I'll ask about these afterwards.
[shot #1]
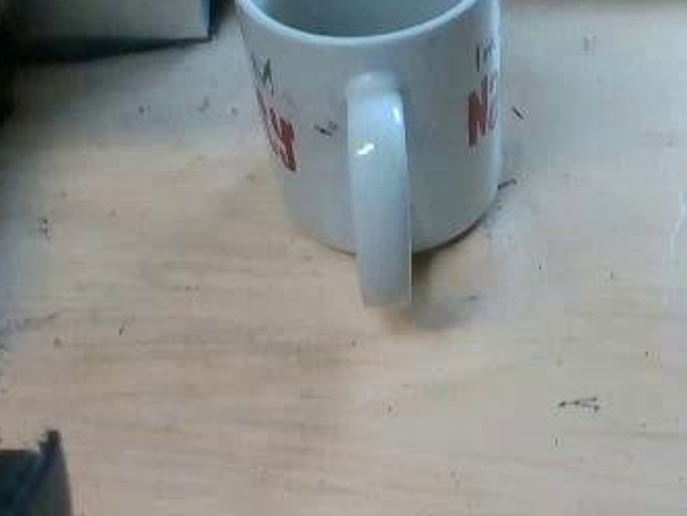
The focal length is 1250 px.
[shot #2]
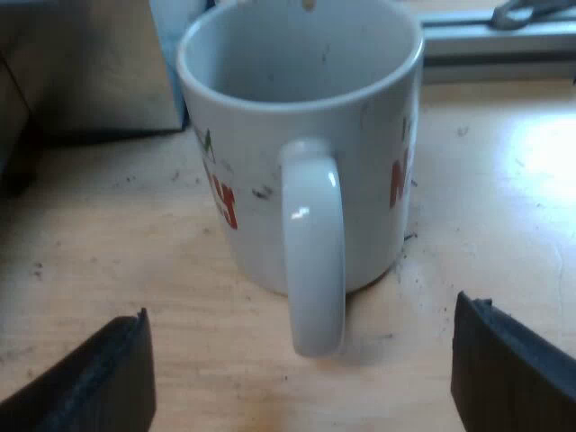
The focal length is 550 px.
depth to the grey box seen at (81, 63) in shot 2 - 27.6 centimetres
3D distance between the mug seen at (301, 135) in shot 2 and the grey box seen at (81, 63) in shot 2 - 16.3 centimetres
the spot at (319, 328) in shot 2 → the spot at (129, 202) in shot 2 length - 14.5 centimetres
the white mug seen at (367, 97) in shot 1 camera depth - 35.9 centimetres
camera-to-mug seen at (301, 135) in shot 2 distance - 16.7 centimetres
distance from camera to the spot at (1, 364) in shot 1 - 41.2 centimetres
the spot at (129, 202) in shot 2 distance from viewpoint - 27.3 centimetres
